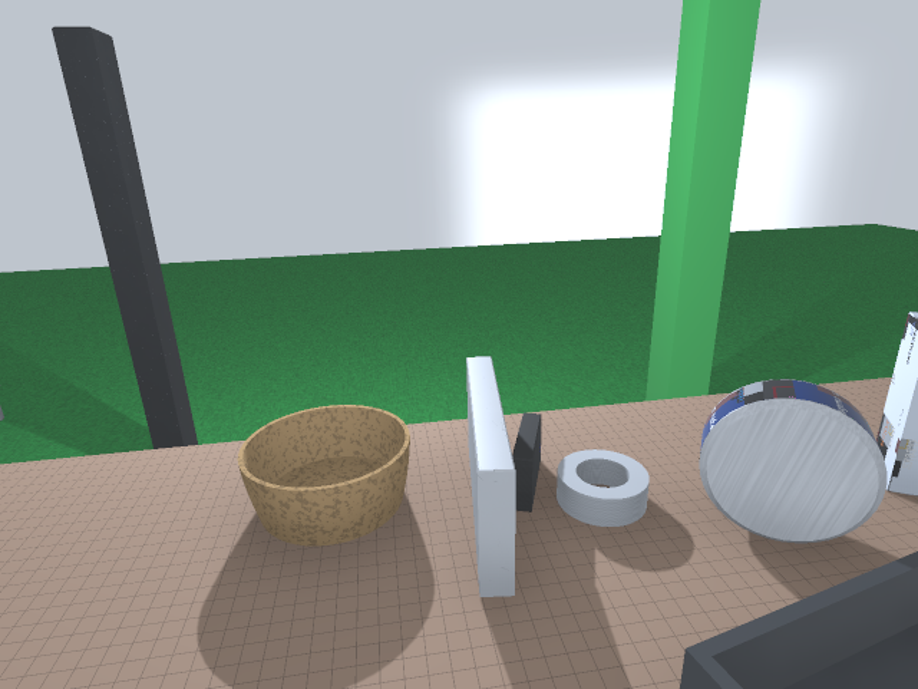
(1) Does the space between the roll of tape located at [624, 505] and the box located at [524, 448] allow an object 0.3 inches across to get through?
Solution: yes
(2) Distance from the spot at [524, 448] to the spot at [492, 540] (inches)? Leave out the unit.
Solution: 3.3
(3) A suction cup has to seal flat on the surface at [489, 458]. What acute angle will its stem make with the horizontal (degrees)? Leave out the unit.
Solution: 90
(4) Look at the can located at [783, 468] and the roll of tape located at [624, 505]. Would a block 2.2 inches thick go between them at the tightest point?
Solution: no
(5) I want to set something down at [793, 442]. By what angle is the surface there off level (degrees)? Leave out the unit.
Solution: 90
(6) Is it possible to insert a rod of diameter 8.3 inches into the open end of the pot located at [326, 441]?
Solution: no
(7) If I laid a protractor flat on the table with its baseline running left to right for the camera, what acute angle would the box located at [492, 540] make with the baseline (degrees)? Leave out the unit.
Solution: 89
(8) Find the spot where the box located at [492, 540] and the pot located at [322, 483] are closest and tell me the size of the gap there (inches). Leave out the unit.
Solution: 1.5
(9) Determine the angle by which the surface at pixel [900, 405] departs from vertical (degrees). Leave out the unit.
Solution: 0
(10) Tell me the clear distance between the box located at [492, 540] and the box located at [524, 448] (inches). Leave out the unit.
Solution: 0.2
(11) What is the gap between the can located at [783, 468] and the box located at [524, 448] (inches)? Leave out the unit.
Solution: 3.6
